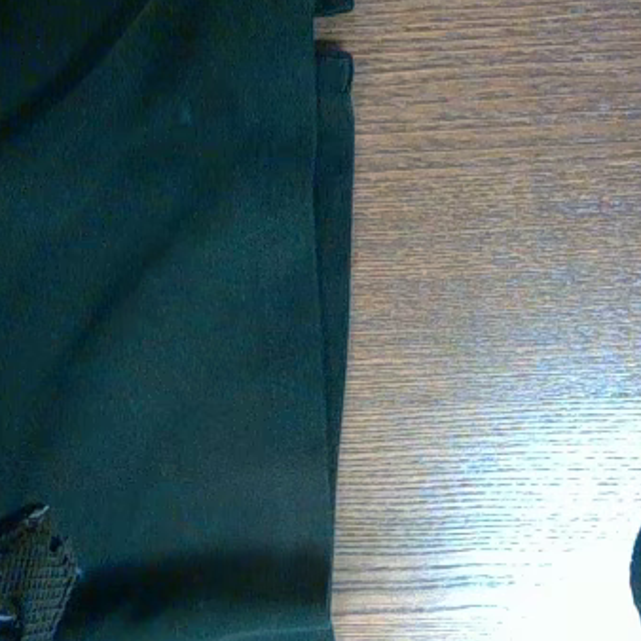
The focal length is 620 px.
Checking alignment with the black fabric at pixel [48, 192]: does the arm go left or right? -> Left.
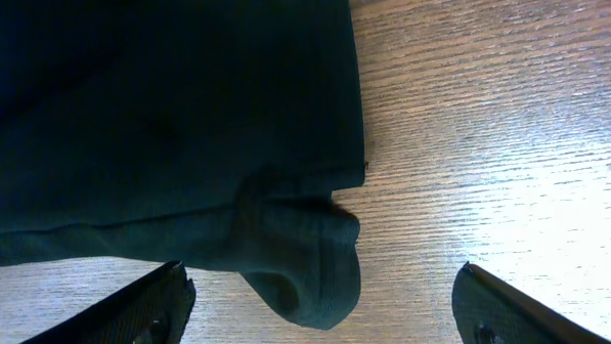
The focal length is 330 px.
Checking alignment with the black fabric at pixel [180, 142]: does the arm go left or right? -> Left.
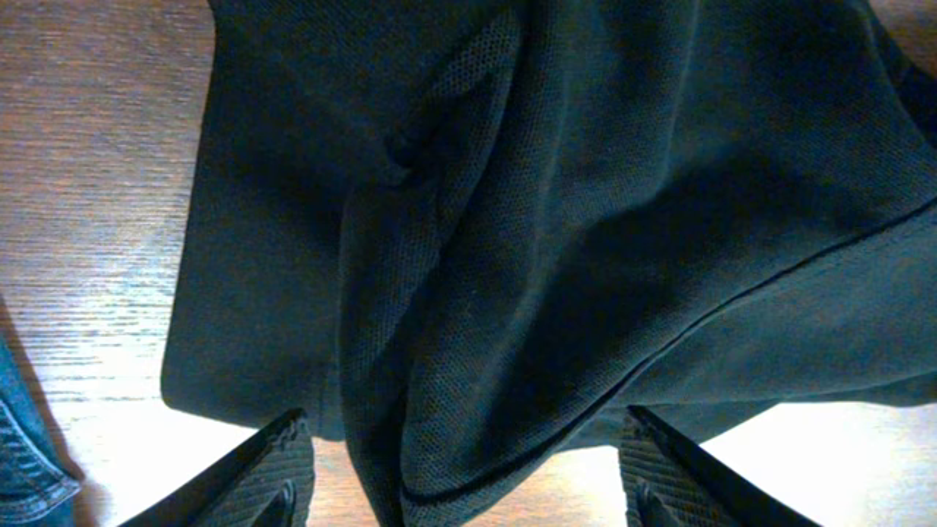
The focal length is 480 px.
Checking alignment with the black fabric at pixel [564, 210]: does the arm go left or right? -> Right.
